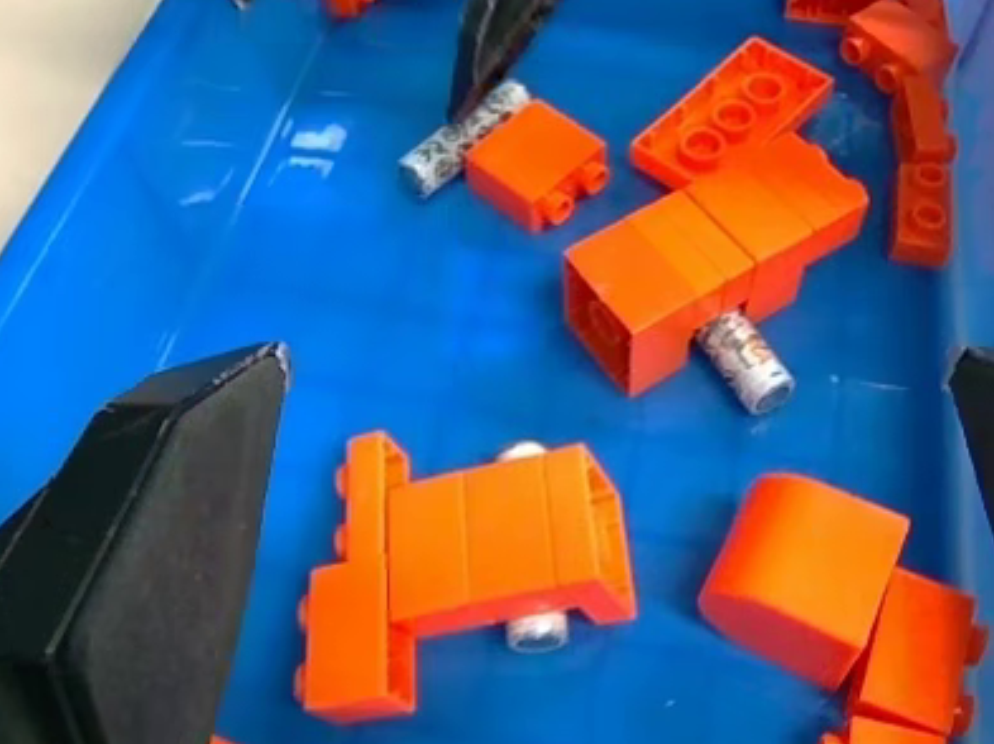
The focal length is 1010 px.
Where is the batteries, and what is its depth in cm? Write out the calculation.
Location: (744, 358)
Opposite edges: (714, 319), (777, 404)
Apparent span = sqrt((777 - 714)**2 + (404 - 319)**2) = 106 px
Actual span ~ 2.5 cm
Distance = focal length * actual span / apparent span = 1010 * 2.5 / 106 = 23.8 cm
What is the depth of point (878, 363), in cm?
24.5
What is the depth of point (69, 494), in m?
0.07
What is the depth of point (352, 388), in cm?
24.7
